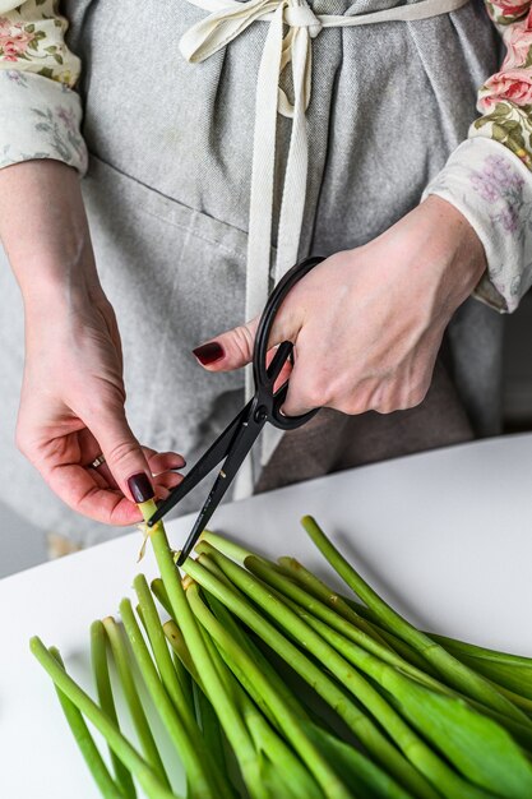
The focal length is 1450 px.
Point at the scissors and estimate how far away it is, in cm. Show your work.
Position in the image: (245, 419)
Edge pixels: (179, 564), (319, 258)
Apparent size = sqrt((319 - 179)^2 + (564 - 258)^2) = 337 px
Real size ≈ 17.0 cm
Distance = focal length * real size / apparent size = 1450 * 17.0 / 337 = 73.1 cm
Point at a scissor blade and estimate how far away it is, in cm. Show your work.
Position in the image: (222, 483)
Edge pixels: (177, 564), (255, 421)
Apparent size = sqrt((255 - 177)^2 + (564 - 421)^2) = 163 px
Real size ≈ 8.2 cm
Distance = focal length * real size / apparent size = 1450 * 8.2 / 163 = 72.9 cm
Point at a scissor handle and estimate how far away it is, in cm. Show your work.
Position in the image: (283, 350)
Edge pixels: (273, 424), (292, 267)
Apparent size = sqrt((292 - 273)^2 + (424 - 267)^2) = 158 px
Real size ≈ 8.0 cm
Distance = focal length * real size / apparent size = 1450 * 8.0 / 158 = 73.4 cm
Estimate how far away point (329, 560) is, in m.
0.747
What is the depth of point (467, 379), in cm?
93.6
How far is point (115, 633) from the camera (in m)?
0.723
